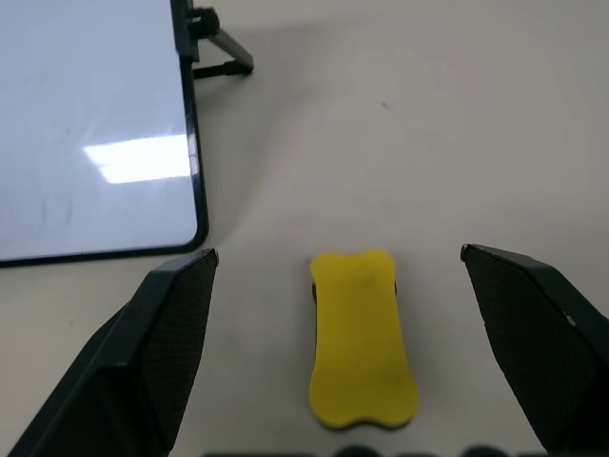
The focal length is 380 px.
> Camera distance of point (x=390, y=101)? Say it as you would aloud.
twenty-two centimetres
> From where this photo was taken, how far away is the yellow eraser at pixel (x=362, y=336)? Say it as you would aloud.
fourteen centimetres
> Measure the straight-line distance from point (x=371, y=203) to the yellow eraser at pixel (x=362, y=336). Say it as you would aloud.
seven centimetres
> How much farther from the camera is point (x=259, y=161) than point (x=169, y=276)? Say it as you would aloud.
thirteen centimetres
